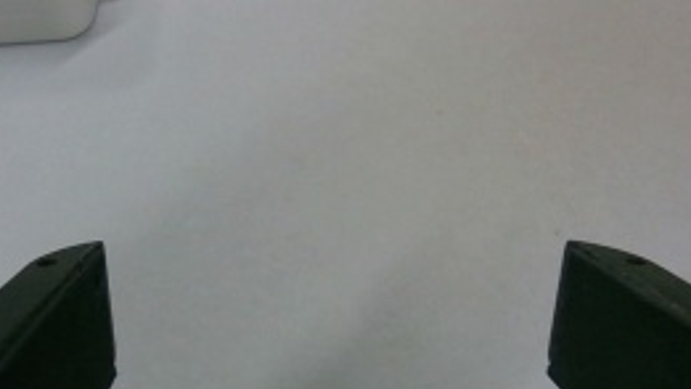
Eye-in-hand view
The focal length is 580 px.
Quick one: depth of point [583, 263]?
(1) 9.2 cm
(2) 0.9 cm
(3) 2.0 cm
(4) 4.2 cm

1

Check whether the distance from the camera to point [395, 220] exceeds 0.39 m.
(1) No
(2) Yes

1

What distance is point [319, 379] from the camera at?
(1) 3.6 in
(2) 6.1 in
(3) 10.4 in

2

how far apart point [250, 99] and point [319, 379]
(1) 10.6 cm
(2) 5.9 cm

1

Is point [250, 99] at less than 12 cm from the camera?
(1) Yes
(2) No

2

